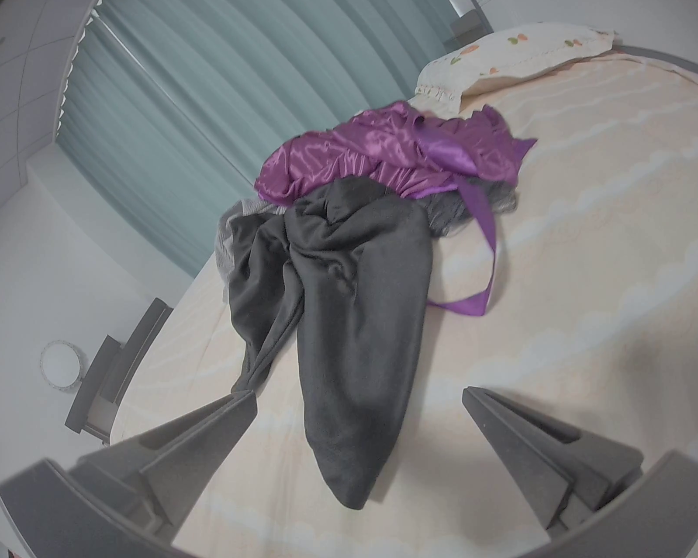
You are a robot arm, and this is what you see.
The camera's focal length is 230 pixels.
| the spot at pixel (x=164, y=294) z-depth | 212 centimetres. |
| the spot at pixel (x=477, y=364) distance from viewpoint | 10 centimetres. |
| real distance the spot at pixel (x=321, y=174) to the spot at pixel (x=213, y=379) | 31 centimetres. |
